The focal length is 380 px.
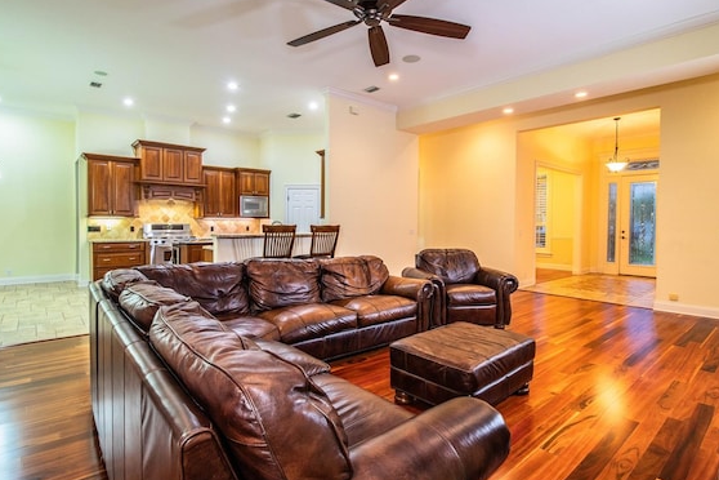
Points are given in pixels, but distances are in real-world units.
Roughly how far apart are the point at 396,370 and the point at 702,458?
5.43 ft

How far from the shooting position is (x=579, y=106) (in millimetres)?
6020

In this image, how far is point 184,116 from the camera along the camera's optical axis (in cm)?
739

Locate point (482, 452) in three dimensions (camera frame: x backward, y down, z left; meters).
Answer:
(-1.13, 0.62, -0.36)

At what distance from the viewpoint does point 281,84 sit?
5.50 m

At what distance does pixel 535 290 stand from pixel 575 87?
3.54m

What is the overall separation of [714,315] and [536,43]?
4.07 metres

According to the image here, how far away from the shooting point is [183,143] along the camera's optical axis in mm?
7676

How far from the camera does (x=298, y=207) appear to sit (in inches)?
349

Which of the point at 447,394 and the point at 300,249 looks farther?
the point at 300,249

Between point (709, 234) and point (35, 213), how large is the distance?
10.8 metres

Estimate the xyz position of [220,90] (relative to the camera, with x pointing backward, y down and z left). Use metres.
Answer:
(-5.83, -2.32, 2.16)

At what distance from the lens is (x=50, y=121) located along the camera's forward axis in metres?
7.17

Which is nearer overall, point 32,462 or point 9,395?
point 32,462

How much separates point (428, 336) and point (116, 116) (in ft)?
24.3

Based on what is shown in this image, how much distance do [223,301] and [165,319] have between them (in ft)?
6.45

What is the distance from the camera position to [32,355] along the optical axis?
3.41 m

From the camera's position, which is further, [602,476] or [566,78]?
[566,78]

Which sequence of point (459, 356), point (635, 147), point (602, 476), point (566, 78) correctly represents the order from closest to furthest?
point (602, 476)
point (459, 356)
point (566, 78)
point (635, 147)

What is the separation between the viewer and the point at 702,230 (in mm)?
4940

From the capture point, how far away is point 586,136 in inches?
338

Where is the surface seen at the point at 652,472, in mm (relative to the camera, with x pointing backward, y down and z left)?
(-1902, 1149, -1449)

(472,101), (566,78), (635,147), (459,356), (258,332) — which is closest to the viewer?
(459,356)
